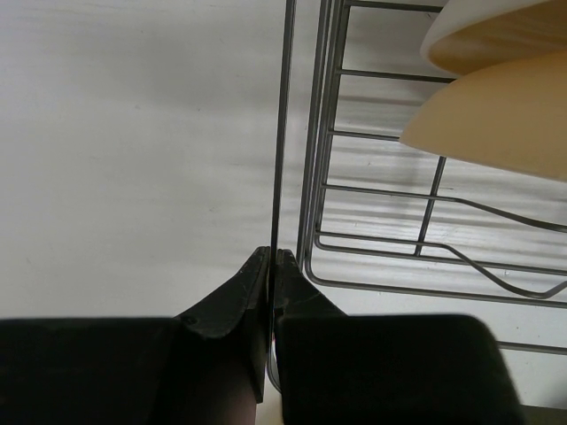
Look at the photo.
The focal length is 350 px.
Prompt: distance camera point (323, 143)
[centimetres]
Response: 20 cm

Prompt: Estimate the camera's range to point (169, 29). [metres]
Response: 0.19 m

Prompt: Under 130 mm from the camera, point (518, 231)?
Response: no

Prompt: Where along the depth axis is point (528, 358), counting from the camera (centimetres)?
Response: 27 cm

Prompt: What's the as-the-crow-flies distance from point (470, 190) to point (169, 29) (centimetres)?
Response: 20 cm

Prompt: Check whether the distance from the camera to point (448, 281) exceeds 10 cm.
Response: yes

